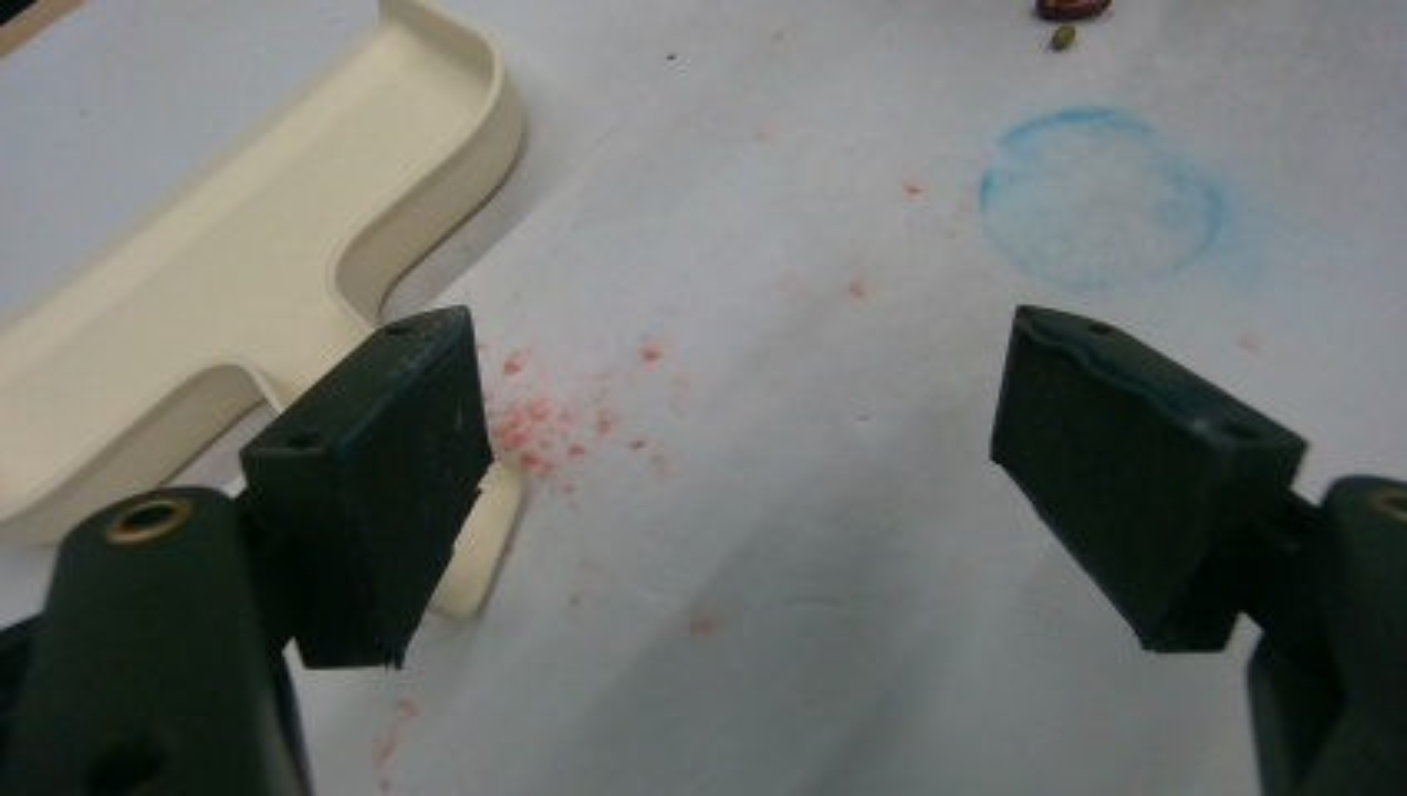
> How far should the jaws open to grab the blue circle (cm)?
4.6 cm
> Let me check the distance from the dustpan at (197, 300) to the blue circle at (1096, 200). Measure in cm.
22.8 cm
